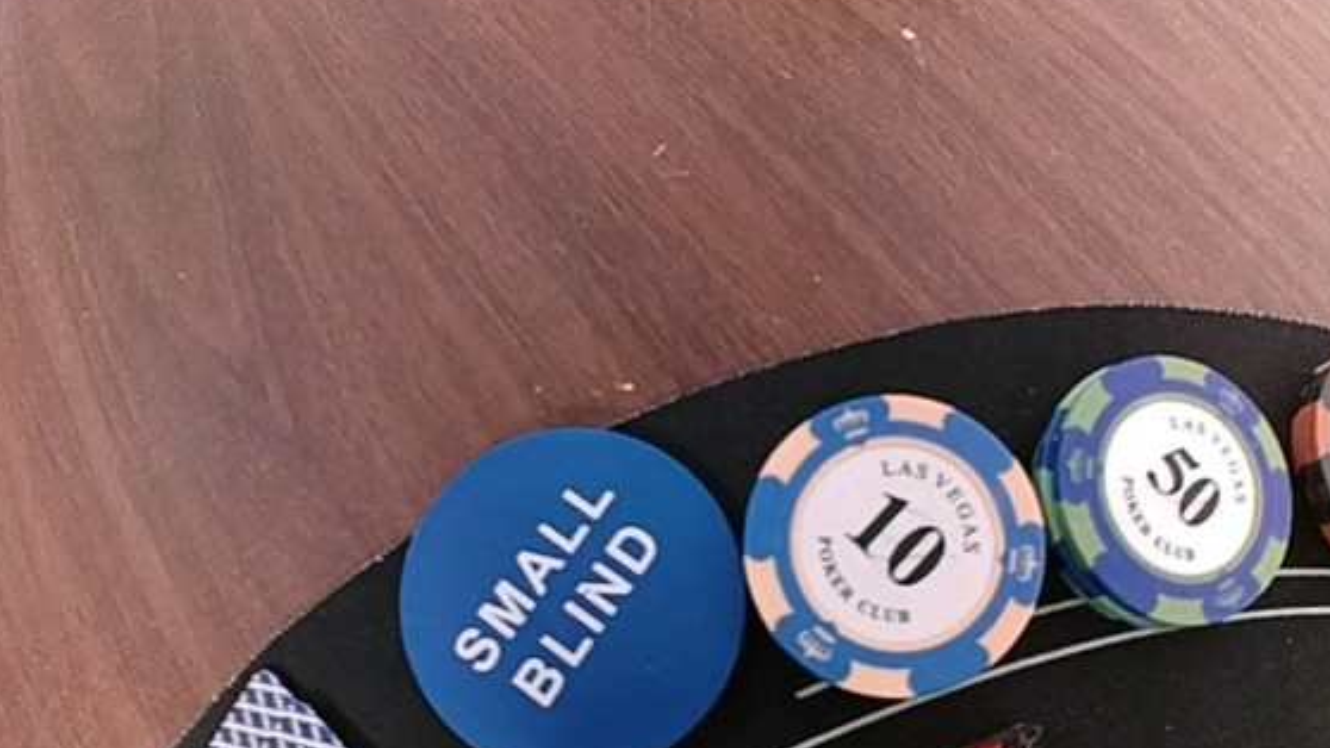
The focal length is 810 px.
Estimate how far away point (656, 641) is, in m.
0.105
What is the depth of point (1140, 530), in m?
0.103
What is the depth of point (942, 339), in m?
0.120
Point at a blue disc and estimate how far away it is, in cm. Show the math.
Pixel: (573, 594)
Edge pixels: (451, 727), (697, 481)
Size in the image = √((697 - 451)² + (727 - 481)²) = 348 px
Actual size ≈ 4.8 cm
Distance = focal length × actual size / size in the image = 810 × 4.8 / 348 = 11.2 cm
